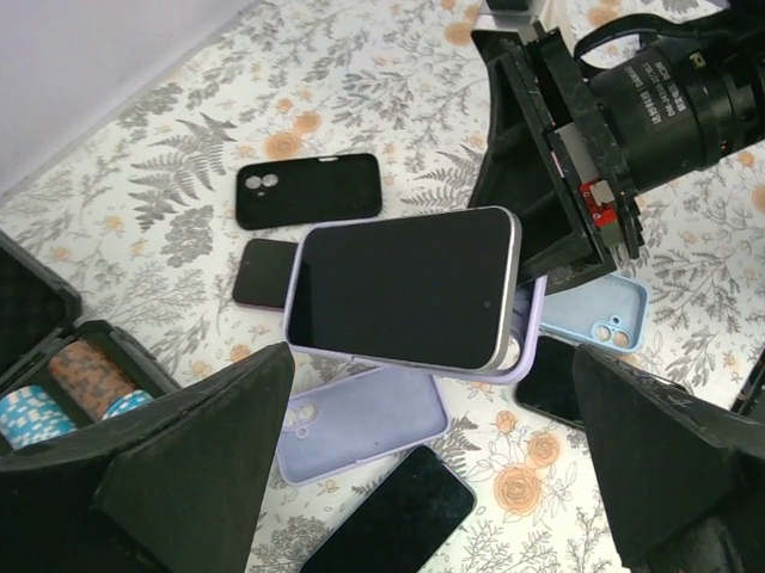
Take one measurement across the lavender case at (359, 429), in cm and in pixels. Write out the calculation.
Actual size ≈ 7.4 cm
Edge pixels: (343, 380), (369, 460)
Size in pixels = sqrt((369 - 343)^2 + (460 - 380)^2) = 84 px
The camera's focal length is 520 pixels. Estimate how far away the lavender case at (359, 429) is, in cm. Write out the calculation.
Distance from the camera = focal length * actual size / size in pixels = 520 * 7.4 / 84 = 45.8 cm
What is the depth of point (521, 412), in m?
0.460
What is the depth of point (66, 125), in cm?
56.3
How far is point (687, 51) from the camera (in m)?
0.202
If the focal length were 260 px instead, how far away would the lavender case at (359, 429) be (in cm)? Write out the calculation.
Distance from the camera = focal length * actual size / size in pixels = 260 * 7.4 / 84 = 22.9 cm
